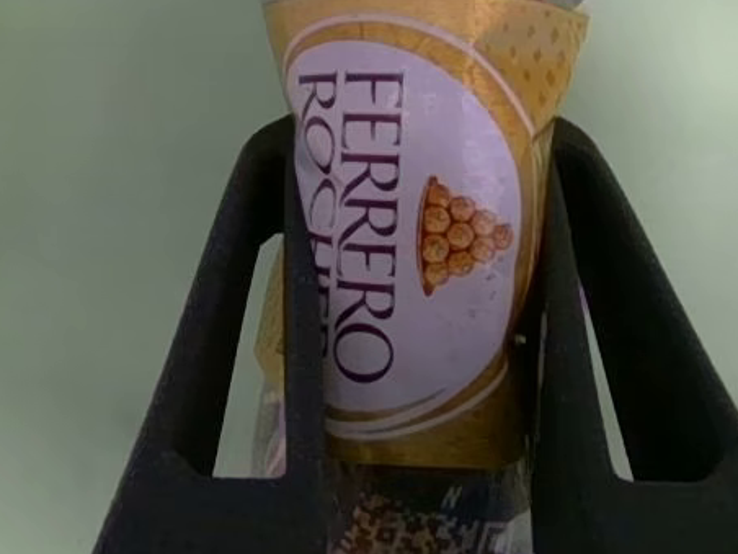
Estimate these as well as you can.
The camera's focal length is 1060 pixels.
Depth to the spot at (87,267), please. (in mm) roughly 159 mm
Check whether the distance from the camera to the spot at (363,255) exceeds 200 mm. no
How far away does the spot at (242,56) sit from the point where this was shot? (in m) roughly 0.151 m
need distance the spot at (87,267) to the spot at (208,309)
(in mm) roughly 68 mm
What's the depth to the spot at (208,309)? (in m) roughly 0.097 m
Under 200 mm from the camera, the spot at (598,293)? yes
